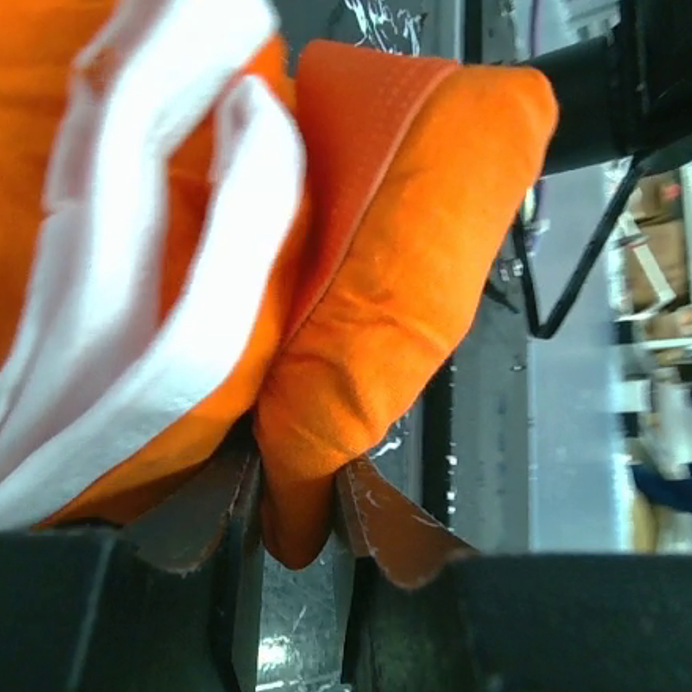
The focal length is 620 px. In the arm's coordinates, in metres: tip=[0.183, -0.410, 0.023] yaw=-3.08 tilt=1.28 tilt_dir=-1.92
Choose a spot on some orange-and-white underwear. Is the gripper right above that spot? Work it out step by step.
Orange-and-white underwear: at (385, 282)
Going straight down, the gripper lands at: (262, 446)
Error right in the image ~ -0.033 m, after correcting for the viewing angle (in raw pixels, the point is right of the landing spot)
Error up in the image ~ 0.022 m
Image right, in the arm's axes = (cos(yaw), sin(yaw)) = (cos(-3.08), sin(-3.08)) = (-0.998, -0.062)
Image up, in the arm's axes = (-sin(yaw), cos(yaw)) = (0.062, -0.998)
Move = error right * image right + error up * image up = -0.033 * (-0.998, -0.062) + 0.022 * (0.062, -0.998) = (0.034, -0.020) m
Target = tip + move = (0.183, -0.410) + (0.034, -0.020) = (0.217, -0.430) m
Length of the move = sqrt(0.034**2 + (-0.020)**2) = 0.039 m
Lined up (within 0.02 m)? 0.039 >= 0.02, so no
